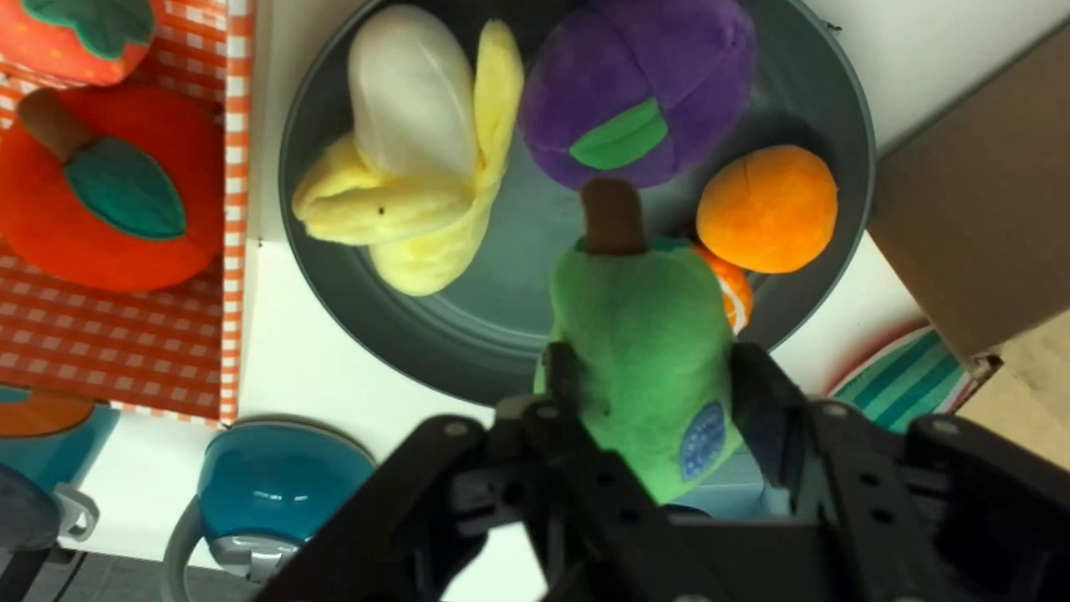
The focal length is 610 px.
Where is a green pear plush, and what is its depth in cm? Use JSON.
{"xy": [640, 320], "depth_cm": 15.4}
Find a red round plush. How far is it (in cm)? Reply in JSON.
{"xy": [53, 232], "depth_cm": 20.9}
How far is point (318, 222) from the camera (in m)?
0.188
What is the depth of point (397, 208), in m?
0.193
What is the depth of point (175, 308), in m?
0.274
